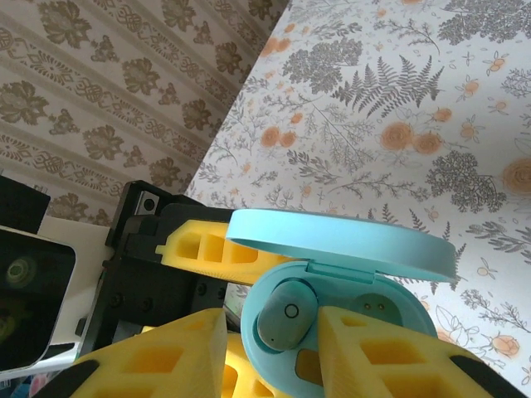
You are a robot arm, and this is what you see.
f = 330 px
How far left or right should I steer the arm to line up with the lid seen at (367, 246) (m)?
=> 0.023m to the right
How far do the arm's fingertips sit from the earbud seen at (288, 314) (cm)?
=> Around 0.7cm
